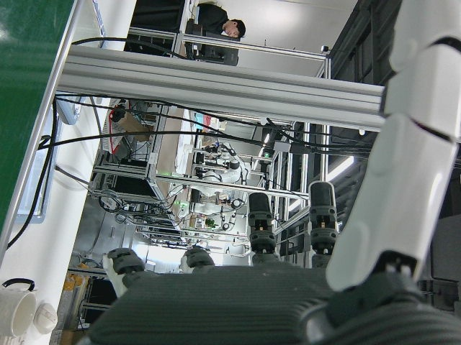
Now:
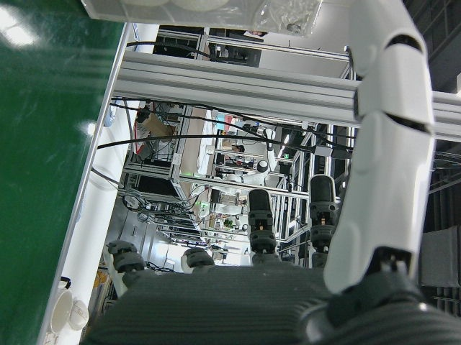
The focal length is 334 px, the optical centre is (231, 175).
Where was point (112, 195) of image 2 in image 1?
[81, 195]
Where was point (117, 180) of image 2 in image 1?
[87, 179]
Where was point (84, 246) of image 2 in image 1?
[51, 248]
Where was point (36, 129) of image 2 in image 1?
out of view
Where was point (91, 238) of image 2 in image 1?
[59, 240]
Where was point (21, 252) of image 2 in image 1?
out of view
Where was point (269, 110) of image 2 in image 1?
[229, 105]
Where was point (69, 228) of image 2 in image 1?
[6, 224]
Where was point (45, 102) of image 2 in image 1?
out of view
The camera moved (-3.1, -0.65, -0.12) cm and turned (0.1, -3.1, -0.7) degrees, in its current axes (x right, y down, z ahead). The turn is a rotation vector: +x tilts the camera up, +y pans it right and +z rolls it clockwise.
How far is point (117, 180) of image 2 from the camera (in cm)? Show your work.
Match in image 1: (87, 179)
Lens distortion: small
Without the rotation = (87, 179) rotated by (-0.1, 3.1, 0.7) degrees = (108, 178)
Parallax in x = 108 - 117 = -9 px, too small to triangulate
Depth by eye ~ 116.5 cm
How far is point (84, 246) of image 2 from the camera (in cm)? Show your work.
Match in image 1: (51, 248)
Lens distortion: small
Without the rotation = (51, 248) rotated by (-0.1, 3.1, 0.7) degrees = (73, 245)
Parallax in x = 73 - 84 = -11 px
Pixels from centre = 73 - 231 = -158 px
Depth = (focal length * move right - pixels from centre * move ahead) / parallax = (334 * (-3.1) - (-158) * (-0.12)) / (-11) = (-1035.4 - 18.96) / (-11) = -1054.36 / (-11) = 95.9 cm
